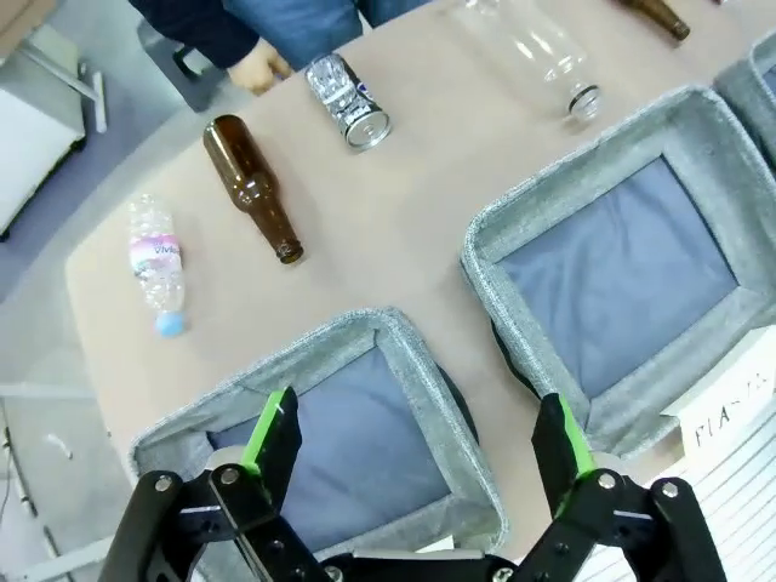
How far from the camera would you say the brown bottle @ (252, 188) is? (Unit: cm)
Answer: The camera is 42.6 cm from the brown bottle @ (252, 188).
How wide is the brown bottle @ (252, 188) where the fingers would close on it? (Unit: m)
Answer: I'd put it at 0.051 m.
